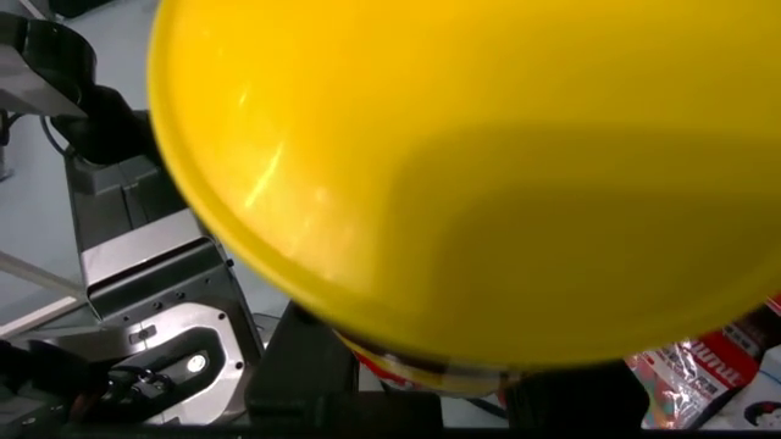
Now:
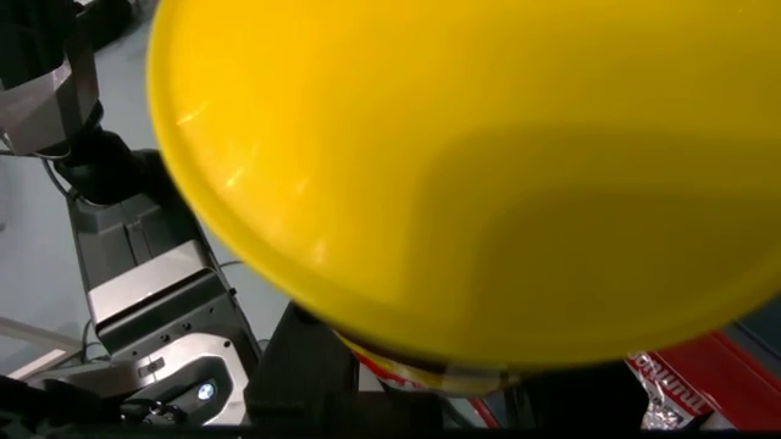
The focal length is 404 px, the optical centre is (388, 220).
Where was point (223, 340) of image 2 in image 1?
[218, 312]
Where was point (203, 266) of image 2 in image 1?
[201, 235]
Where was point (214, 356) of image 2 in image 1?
[207, 328]
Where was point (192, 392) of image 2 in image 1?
[183, 362]
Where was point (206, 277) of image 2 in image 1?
[204, 246]
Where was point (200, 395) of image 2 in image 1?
[191, 367]
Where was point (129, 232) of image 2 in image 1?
[127, 194]
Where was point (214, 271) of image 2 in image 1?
[211, 240]
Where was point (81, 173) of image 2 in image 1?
[78, 129]
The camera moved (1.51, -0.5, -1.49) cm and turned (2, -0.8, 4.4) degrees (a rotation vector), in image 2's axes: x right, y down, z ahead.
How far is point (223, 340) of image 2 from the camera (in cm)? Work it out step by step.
Same point in image 1: (218, 312)
Lens distortion: small
Without the rotation = (218, 312) rotated by (-2, 0.8, -4.4) degrees = (231, 339)
Parallax in x = 231 - 223 = 8 px, too small to triangulate
Depth ~ 44.0 cm
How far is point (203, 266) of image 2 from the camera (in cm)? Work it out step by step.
Same point in image 1: (201, 235)
Lens distortion: small
Without the rotation = (201, 235) rotated by (-2, 0.8, -4.4) degrees = (210, 263)
Parallax in x = 210 - 203 = 7 px, too small to triangulate
Depth ~ 47.4 cm
